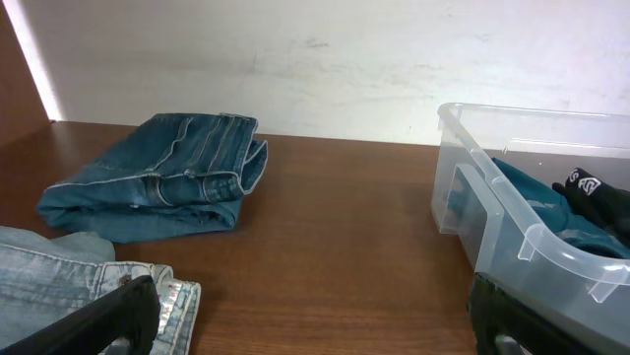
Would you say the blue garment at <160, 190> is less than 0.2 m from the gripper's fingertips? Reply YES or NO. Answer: NO
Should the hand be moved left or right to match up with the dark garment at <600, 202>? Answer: Right, judging by the image.
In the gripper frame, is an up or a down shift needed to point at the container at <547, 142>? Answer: For pointing at the container at <547, 142>, the required vertical shift in the gripper frame is down.
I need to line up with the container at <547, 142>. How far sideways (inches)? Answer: About 11.9 in to the right, I think.
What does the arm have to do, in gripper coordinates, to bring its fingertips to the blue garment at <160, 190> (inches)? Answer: Go 6.6 in to the left, 3.7 in down and 9.2 in forward.
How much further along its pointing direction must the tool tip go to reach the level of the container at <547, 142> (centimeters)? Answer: Approximately 32.0 cm.
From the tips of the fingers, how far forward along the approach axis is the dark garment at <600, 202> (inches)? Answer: Roughly 8.3 in.
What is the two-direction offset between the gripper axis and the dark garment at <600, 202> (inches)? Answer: The alignment correction needed for the dark garment at <600, 202> in the tool frame is 11.6 in to the right and 3.7 in down.
